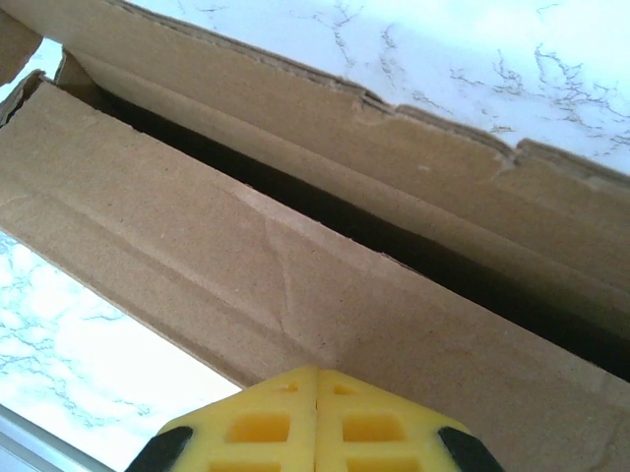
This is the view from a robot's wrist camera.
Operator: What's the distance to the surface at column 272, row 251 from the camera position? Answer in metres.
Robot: About 0.115 m
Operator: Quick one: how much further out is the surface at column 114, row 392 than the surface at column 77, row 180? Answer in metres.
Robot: About 0.145 m
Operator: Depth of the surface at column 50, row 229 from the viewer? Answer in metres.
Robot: About 0.127 m
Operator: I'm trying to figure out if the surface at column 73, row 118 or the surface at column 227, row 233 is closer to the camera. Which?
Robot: The surface at column 227, row 233
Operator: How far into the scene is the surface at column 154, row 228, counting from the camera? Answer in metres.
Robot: About 0.120 m
